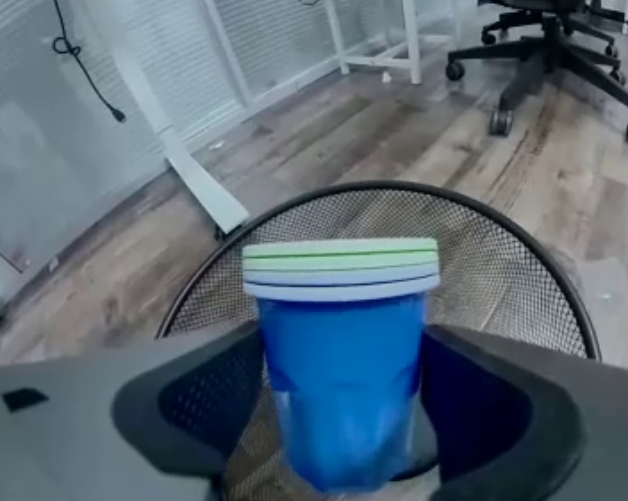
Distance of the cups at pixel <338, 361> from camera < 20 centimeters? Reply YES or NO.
YES.

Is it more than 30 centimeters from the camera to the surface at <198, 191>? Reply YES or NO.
YES.

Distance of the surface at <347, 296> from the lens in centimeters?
Somewhere near 8.4 centimeters.

